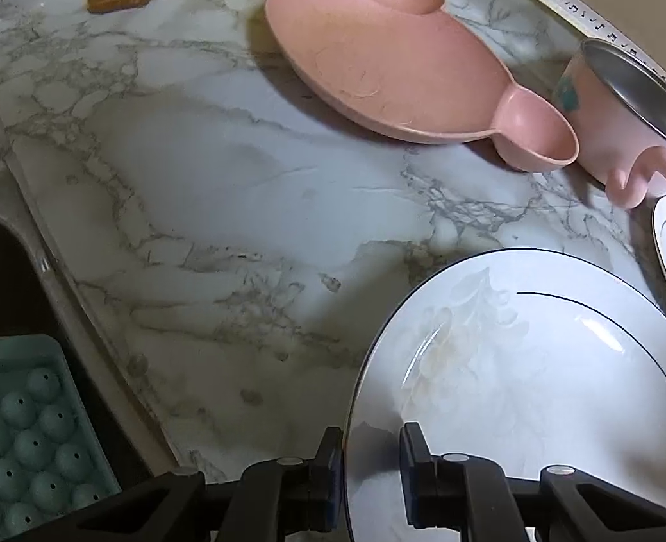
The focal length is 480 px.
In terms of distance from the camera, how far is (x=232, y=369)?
7.08 inches

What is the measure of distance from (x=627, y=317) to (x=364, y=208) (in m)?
0.14

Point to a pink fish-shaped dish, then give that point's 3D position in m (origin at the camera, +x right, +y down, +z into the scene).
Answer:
(391, 67), at (0.038, -0.142, 0.311)

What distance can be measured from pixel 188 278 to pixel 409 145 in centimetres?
14.9

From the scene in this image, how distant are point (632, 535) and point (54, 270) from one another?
0.757 feet

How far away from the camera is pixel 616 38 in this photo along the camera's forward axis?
1.127ft

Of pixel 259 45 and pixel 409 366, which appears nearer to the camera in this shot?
pixel 409 366

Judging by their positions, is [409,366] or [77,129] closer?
[409,366]

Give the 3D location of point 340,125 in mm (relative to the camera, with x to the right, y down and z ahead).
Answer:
(3, -84, 269)

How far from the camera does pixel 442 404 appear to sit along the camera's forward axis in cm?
17.0

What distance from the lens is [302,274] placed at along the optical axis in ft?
0.69

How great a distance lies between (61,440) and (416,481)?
10.05 inches

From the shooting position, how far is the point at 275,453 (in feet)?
0.54

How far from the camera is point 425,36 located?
33.3 centimetres

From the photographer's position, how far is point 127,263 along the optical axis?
7.65 inches

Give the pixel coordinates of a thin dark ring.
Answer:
(615,322)

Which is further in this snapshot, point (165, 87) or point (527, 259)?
point (165, 87)

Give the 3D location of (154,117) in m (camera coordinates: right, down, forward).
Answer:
(-0.099, -0.086, 0.244)

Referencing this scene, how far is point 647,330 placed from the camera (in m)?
0.19
